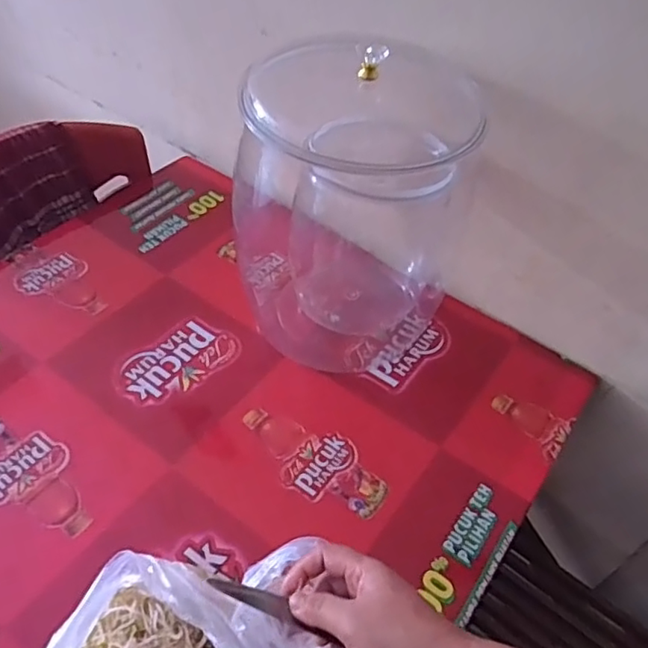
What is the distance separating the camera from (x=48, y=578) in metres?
0.592

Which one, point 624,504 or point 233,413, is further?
point 624,504

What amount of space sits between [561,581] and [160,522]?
2.194 ft

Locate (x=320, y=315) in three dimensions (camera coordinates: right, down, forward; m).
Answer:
(-0.005, -0.012, 0.846)

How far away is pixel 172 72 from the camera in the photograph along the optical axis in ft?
3.339

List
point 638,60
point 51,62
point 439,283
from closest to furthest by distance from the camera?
1. point 638,60
2. point 439,283
3. point 51,62

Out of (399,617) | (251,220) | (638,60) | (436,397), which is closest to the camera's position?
(399,617)

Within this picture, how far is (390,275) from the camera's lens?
90.4cm

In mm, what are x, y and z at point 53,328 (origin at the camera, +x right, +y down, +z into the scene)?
(-371, 7, 805)

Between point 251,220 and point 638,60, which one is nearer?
point 638,60

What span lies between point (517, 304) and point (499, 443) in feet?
0.676

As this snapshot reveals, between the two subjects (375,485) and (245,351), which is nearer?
(375,485)

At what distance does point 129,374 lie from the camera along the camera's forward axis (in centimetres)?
76.7

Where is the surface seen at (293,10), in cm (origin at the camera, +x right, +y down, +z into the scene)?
(-4.2, -43.0, 80.5)

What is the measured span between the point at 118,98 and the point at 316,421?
2.609 ft

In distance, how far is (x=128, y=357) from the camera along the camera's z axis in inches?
30.98

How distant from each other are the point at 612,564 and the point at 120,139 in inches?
43.63

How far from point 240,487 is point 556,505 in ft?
2.016

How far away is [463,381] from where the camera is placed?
31.75 inches

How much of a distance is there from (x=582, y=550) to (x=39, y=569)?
0.862 metres

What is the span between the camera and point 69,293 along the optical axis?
2.792ft

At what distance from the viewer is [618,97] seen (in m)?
0.614

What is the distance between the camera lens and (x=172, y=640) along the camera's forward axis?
0.528 meters
